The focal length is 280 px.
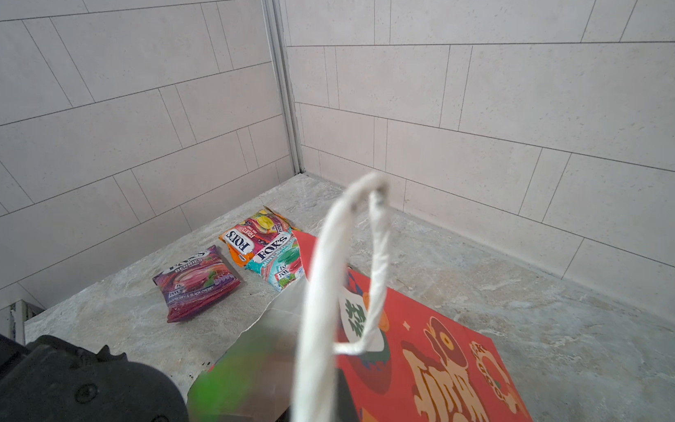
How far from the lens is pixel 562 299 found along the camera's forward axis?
45.5cm

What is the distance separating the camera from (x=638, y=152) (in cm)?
38.6

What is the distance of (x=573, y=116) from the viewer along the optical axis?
41.8cm

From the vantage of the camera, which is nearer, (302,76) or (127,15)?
(127,15)

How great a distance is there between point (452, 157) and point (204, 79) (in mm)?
596

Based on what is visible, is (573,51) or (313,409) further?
(573,51)

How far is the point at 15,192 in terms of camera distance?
50.0 cm

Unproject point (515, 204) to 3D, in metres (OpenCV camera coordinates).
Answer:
(0.326, -0.009, 0.520)

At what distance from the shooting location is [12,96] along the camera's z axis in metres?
0.469

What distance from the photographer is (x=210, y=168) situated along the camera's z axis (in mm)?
745

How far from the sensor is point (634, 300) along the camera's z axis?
44.9 cm

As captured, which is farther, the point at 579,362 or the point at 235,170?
the point at 235,170

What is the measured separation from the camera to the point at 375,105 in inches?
25.42

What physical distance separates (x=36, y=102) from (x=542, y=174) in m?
0.891

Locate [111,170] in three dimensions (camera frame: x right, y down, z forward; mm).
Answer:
(-496, -83, 593)

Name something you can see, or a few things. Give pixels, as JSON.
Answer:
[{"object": "white cord handle", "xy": [321, 289]}, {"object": "red paper bag", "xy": [450, 348]}]

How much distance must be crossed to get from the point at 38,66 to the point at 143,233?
350 mm

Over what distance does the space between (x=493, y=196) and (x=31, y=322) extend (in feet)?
2.998
